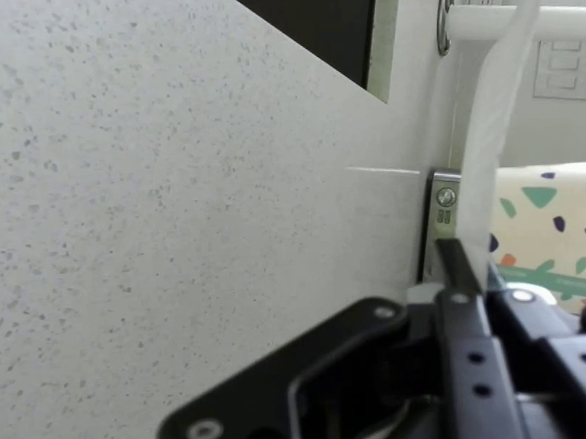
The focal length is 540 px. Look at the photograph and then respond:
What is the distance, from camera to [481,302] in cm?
12.2

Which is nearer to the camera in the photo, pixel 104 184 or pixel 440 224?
pixel 104 184

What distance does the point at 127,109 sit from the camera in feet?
0.95

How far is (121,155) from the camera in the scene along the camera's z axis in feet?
0.95

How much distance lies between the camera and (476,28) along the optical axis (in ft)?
3.40

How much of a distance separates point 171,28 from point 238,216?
0.14 m

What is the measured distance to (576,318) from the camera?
120 millimetres

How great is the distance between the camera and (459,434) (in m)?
0.07

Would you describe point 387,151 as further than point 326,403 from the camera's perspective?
Yes

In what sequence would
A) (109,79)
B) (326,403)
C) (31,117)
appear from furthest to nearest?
(109,79) > (31,117) > (326,403)

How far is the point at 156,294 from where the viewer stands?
328 mm

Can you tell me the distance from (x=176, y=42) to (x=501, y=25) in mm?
874

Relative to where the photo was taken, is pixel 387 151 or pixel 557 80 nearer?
pixel 387 151

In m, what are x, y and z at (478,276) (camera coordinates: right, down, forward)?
(0.049, 0.015, 0.137)

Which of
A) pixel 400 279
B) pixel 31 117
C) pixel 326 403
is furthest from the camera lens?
pixel 400 279

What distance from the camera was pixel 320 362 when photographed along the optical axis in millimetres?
102

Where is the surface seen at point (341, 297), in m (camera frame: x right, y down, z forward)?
(0.061, 0.095, 0.654)

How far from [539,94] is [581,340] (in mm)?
1321

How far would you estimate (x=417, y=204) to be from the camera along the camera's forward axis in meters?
1.02

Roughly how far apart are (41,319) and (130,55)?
13.6 centimetres

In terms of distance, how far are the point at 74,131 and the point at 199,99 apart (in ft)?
0.33

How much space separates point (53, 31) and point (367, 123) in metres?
0.47

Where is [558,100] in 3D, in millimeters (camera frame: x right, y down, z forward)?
(646, -291, 1234)
